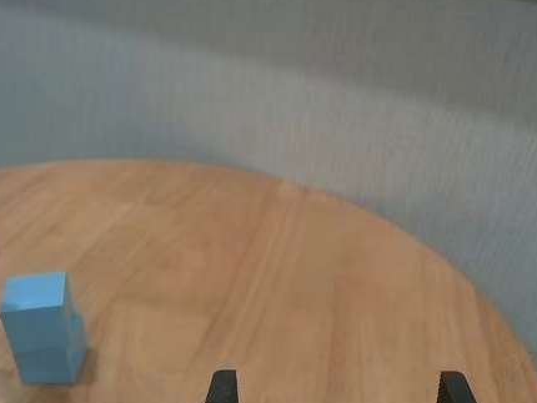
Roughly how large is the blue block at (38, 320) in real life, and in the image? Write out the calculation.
True size: about 4.0 cm
Endpoints: (33, 275), (41, 348)
Apparent size = sqrt((41 - 33)^2 + (348 - 275)^2) = 73 px
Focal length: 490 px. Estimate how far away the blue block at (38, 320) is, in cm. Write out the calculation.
Distance from the camera = focal length * true size / apparent size = 490 * 4.0 / 73 = 26.8 cm
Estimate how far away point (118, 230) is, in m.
0.427
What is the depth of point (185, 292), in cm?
36.7
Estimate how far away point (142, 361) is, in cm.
30.7
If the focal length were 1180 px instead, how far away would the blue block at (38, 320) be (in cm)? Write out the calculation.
Distance from the camera = focal length * true size / apparent size = 1180 * 4.0 / 73 = 64.7 cm
